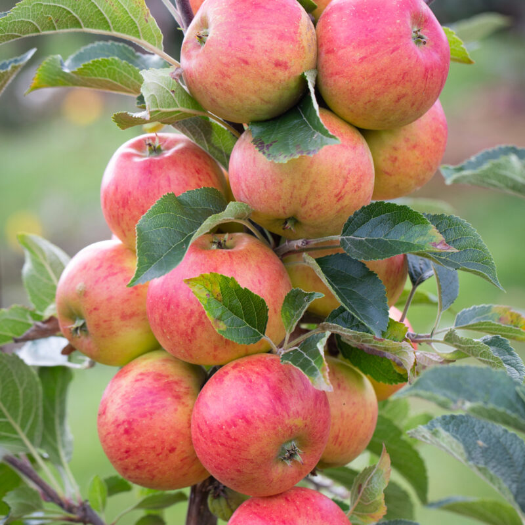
Operator: Give me the width of the small apple near (260, 424), please. Measure in centimetres. No need to be exact.
Robot: Width-wise, the small apple near (260, 424) comes in at 7 cm.
Operator: Estimate how far from the lens the small apple near (260, 424) is. Measure in centimetres. No need to be exact.
Robot: Seen from the camera, the small apple near (260, 424) lies at a depth of 44 cm.
